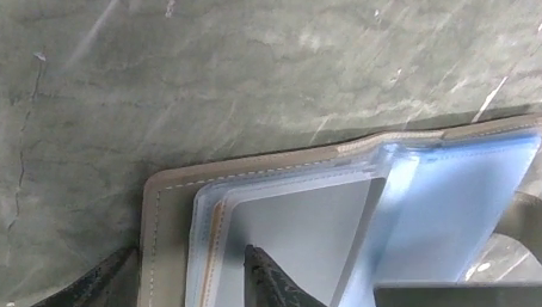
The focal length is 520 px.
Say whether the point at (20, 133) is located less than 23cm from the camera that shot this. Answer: yep
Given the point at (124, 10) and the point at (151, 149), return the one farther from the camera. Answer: the point at (151, 149)
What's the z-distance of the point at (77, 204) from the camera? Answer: 12.6cm
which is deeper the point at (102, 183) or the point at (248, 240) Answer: the point at (248, 240)
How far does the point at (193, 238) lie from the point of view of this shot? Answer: 14.5cm
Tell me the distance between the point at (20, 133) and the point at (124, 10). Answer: 3.5cm
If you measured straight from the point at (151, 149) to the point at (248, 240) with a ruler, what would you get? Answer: 4.4cm
